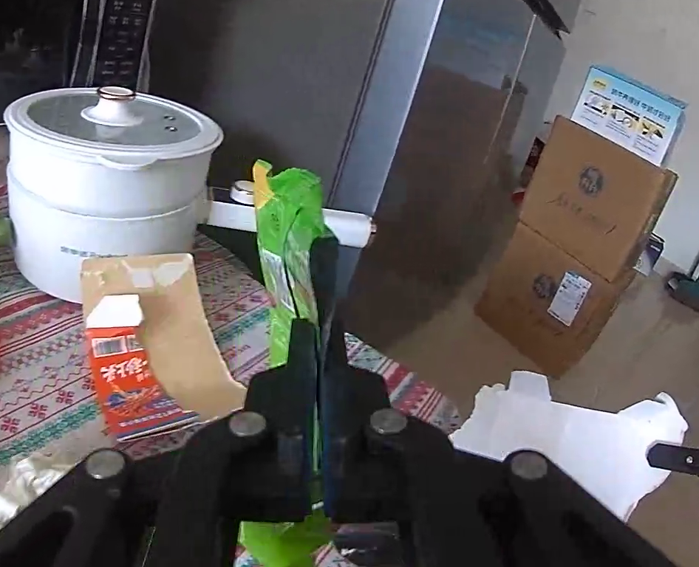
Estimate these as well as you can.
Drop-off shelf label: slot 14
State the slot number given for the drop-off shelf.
Slot 14
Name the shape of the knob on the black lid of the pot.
The lid isn't black; it's clear with a white rim, and its knob is round.
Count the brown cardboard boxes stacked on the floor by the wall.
There are two brown cardboard boxes in the stack.
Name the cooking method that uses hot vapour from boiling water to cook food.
Steaming
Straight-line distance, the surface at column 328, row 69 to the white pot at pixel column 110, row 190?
34.9 cm
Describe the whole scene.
A black gripper holds a bright green packet over a table with a patterned red, green and white cloth. A white pot with a lid and a torn piece of orange-red and brown cardboard are on the table. Behind it are a grey appliance and a stack of boxes on the floor, and a torn white sheet is at the right.
